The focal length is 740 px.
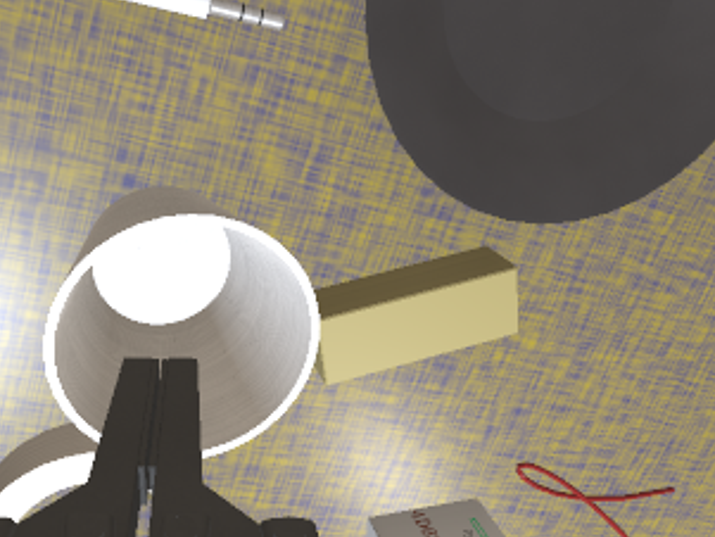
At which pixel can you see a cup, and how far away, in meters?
[184, 314], 0.311 meters

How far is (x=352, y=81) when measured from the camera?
30.2cm

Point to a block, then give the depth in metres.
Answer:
(414, 312), 0.323 metres

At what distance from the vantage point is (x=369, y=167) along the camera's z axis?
0.320 m

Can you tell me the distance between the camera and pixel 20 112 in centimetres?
25.9

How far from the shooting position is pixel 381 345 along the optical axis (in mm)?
324

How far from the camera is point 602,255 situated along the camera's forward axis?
0.383 metres
